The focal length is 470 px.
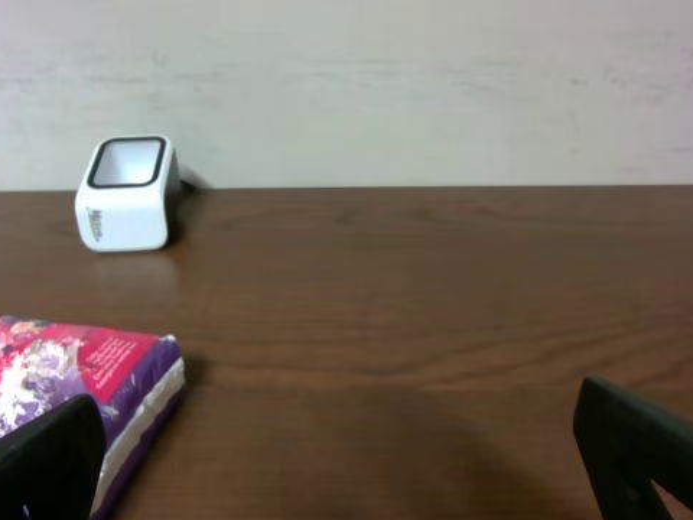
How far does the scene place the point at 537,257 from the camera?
18.23 inches

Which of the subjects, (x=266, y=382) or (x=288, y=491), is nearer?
(x=288, y=491)

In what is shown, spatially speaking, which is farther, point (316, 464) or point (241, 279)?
point (241, 279)

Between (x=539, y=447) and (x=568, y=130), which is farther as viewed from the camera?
(x=568, y=130)

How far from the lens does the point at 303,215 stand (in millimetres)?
544

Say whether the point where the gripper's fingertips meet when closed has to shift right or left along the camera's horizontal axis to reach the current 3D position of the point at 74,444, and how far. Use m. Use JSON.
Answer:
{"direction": "left", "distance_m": 0.046}

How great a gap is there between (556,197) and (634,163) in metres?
0.114

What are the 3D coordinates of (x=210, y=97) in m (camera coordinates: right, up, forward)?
(-0.163, 0.194, 0.552)

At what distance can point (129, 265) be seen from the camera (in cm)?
45.1

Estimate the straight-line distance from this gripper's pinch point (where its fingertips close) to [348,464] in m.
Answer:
0.192

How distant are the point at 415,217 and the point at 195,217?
255 millimetres

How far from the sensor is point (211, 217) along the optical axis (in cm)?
54.1

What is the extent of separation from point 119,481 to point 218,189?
42.4 cm

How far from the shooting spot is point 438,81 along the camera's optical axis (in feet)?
1.790

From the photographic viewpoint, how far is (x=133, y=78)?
54.1 cm

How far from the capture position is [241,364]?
13.25 inches

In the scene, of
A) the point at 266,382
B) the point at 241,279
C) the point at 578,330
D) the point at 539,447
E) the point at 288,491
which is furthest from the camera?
the point at 241,279

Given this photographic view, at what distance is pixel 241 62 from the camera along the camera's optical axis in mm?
533

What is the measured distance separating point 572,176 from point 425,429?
0.449 meters

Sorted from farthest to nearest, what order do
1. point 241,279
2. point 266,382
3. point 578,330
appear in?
point 241,279 → point 578,330 → point 266,382

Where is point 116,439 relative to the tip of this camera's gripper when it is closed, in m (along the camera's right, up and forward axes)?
(-0.114, -0.058, 0.139)

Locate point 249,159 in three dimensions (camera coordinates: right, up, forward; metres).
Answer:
(-0.124, 0.128, 0.592)

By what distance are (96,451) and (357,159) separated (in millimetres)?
532

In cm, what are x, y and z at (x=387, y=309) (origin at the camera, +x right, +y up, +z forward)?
(3.4, -4.1, 39.3)

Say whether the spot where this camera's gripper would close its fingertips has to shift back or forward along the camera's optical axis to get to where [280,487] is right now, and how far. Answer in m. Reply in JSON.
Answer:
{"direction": "forward", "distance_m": 0.161}

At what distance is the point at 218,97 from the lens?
21.77 inches

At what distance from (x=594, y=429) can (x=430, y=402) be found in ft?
0.737
